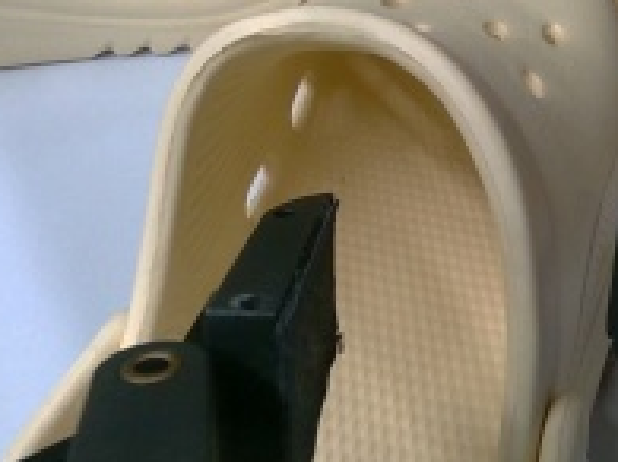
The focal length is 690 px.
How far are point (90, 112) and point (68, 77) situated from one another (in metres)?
0.026

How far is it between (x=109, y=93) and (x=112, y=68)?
0.014m

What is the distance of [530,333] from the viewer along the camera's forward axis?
9.0 centimetres

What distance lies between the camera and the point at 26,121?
0.276m

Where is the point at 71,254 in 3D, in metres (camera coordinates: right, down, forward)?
(-0.075, 0.007, 0.236)

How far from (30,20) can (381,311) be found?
0.609 ft

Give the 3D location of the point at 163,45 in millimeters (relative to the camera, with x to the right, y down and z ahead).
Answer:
(-55, -72, 273)

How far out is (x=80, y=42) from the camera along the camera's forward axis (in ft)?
0.914

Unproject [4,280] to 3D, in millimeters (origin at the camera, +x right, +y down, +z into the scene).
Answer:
(-96, 15, 237)

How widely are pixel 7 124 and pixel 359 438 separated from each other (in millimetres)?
191

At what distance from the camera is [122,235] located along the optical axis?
0.234 m

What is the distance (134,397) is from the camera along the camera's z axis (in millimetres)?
68

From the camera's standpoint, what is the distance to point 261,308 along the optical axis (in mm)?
75

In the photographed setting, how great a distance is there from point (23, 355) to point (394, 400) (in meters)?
0.116

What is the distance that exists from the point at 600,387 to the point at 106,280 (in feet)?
0.492

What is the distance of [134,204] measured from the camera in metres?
0.240

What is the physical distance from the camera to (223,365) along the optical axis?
7.5 centimetres

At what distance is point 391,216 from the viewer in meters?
0.183
